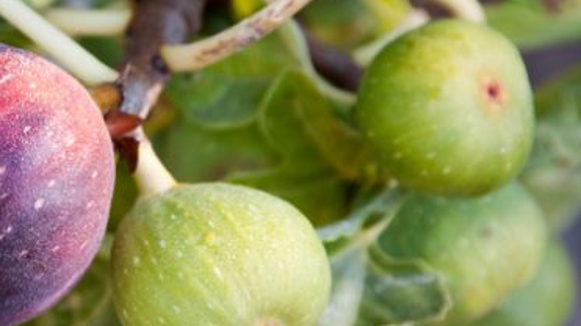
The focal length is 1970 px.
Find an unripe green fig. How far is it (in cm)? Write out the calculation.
Location: (216, 281)
Edges: (113, 286), (331, 276)
Apparent size = sqrt((331 - 113)^2 + (286 - 276)^2) = 218 px
Physical size ≈ 3.5 cm
Depth = focal length * physical size / apparent size = 1970 * 3.5 / 218 = 31.6 cm
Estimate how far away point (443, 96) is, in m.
0.337
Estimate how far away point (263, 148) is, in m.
0.375
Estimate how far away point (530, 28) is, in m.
0.412
